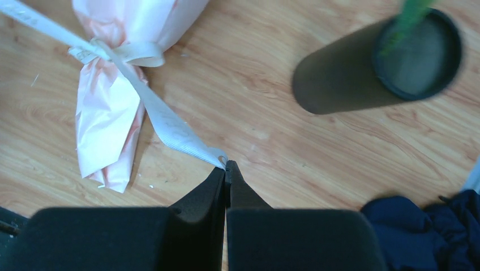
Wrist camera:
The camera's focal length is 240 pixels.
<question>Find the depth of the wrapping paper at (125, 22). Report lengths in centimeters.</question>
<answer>31.7</answer>
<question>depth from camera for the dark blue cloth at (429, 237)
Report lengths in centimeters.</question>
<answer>35.5</answer>
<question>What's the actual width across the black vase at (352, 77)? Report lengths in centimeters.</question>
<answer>6.9</answer>
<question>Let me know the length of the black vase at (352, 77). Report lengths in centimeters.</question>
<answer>20.4</answer>
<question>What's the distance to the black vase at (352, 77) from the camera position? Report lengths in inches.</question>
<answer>8.7</answer>
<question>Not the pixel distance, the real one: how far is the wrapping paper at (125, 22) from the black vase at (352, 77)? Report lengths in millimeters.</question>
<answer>285</answer>
